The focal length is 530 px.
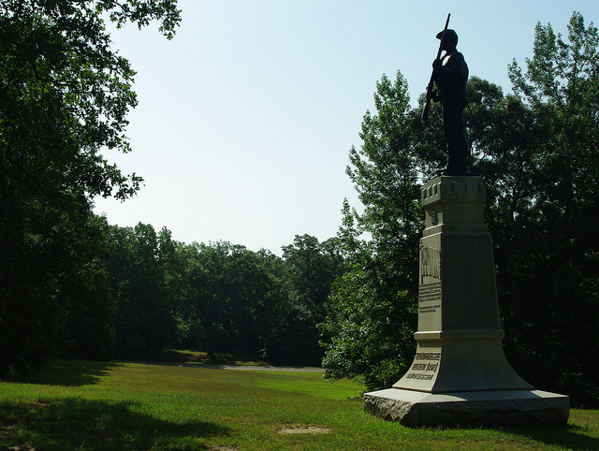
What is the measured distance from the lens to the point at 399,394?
1001cm

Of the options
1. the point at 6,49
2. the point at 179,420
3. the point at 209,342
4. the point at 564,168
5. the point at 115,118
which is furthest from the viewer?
the point at 209,342

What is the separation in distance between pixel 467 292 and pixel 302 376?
34.7 meters

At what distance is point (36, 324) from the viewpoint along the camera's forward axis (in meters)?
22.7

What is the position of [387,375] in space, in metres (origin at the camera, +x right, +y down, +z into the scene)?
(3.64, 6.19, 21.78)

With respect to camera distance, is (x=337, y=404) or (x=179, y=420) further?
(x=337, y=404)

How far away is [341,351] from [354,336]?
103 cm

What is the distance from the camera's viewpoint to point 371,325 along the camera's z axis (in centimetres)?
2319

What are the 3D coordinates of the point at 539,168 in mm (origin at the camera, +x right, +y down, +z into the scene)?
(10530, -2484, 23188)

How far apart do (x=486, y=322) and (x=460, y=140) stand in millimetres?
4011

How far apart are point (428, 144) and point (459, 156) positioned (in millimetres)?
13452

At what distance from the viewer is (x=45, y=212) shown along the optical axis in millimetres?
21422

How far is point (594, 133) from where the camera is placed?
2206 centimetres

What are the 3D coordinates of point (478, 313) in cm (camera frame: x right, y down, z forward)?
(342, 169, 1009)

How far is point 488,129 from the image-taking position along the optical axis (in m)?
24.0

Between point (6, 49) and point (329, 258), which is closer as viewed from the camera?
point (6, 49)

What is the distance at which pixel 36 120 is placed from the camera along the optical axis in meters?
11.7

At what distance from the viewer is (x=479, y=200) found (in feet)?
35.2

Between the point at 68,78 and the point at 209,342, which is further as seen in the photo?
the point at 209,342

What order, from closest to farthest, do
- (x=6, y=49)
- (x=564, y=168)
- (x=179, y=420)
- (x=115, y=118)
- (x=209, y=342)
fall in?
(x=179, y=420), (x=6, y=49), (x=115, y=118), (x=564, y=168), (x=209, y=342)

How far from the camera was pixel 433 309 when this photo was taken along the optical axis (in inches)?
407

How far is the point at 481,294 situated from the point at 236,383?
76.6 feet

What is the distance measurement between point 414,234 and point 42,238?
15.3 meters
